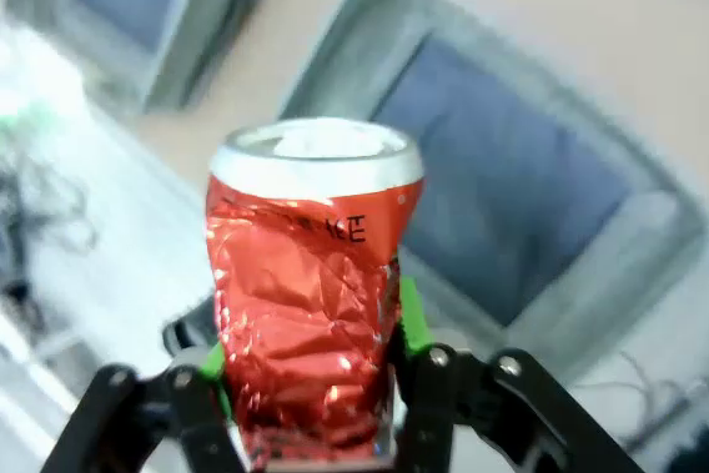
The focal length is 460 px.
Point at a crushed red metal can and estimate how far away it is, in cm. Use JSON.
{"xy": [312, 197], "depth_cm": 10.3}
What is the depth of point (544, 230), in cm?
33.8
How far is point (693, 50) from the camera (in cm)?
25.9
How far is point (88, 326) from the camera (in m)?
0.803
